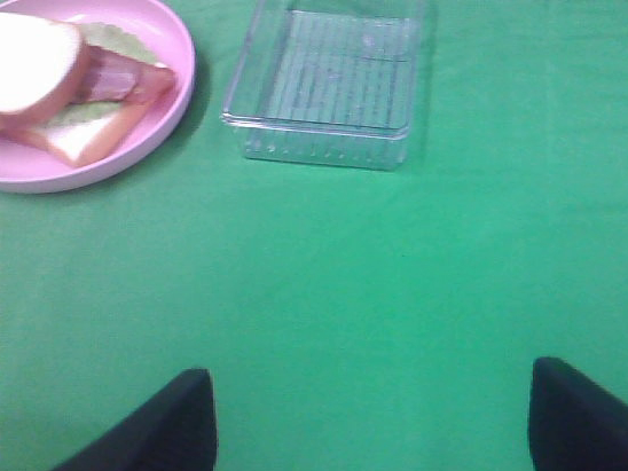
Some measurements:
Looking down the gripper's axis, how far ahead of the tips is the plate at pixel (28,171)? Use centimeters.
32.3 cm
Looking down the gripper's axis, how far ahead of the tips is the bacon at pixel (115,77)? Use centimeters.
35.9 cm
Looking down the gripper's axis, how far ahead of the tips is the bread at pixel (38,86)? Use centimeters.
32.1 cm
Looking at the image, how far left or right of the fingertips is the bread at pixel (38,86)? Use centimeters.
22.1 cm left
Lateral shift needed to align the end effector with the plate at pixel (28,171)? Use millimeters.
241 mm left
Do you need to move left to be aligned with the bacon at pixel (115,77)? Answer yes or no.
yes
